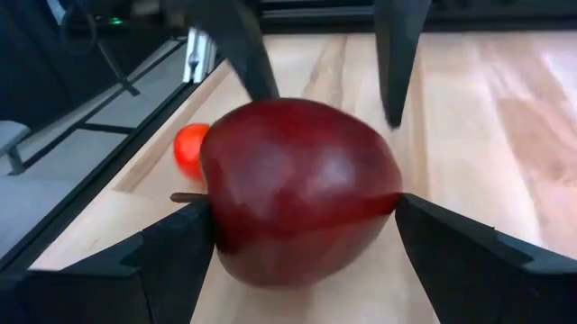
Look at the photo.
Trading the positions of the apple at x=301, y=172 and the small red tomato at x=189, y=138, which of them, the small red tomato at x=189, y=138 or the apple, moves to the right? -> The small red tomato
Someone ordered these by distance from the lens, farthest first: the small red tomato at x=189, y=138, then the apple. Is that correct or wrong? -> Correct
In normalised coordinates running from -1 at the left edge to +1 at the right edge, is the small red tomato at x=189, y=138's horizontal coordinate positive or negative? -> Negative
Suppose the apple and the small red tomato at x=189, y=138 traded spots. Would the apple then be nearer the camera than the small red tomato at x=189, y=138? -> No
